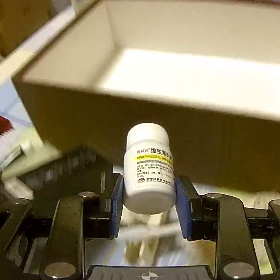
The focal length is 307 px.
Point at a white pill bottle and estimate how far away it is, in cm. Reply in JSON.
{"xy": [150, 167], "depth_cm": 13.1}
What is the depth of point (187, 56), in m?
0.517
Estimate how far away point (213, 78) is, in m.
0.466
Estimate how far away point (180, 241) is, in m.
0.289
